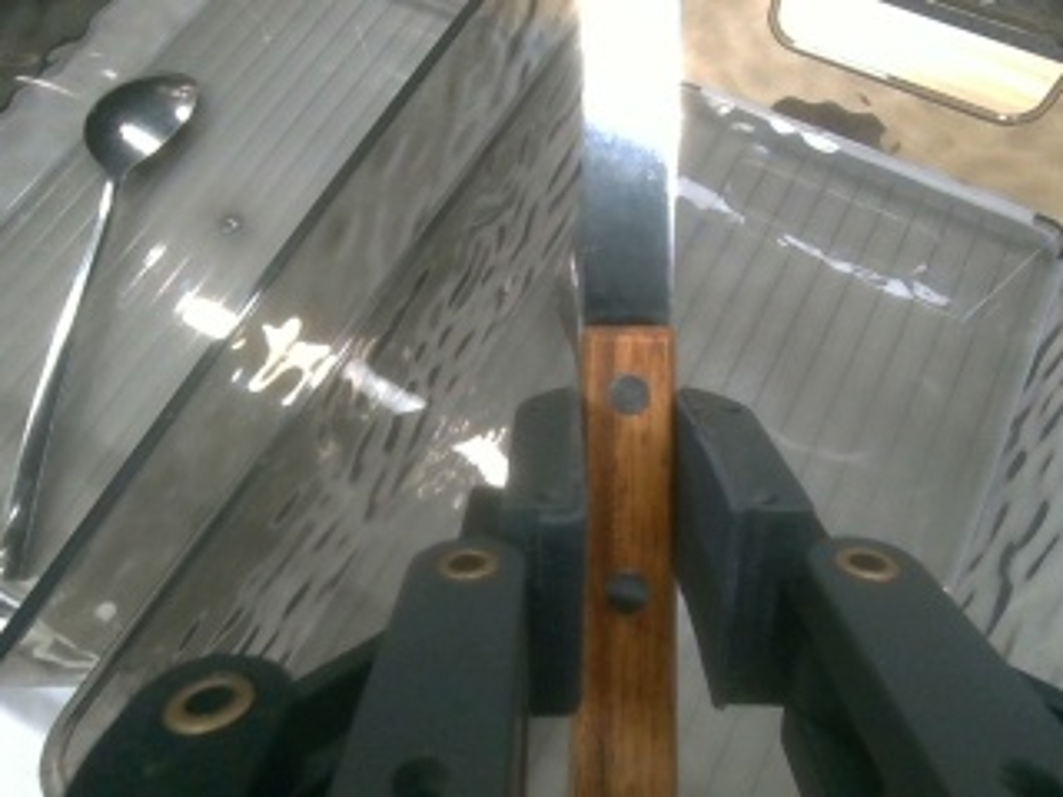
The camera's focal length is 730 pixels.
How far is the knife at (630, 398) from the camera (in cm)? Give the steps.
Physical size ≈ 1.1 cm
Edge pixels: (581, 398), (671, 398)
Apparent size = 671 - 581 = 90 px
Distance = focal length × physical size / apparent size = 730 × 1.1 / 90 = 8.9 cm
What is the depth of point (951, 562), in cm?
19.9
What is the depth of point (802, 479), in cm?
20.8
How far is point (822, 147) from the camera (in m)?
0.256
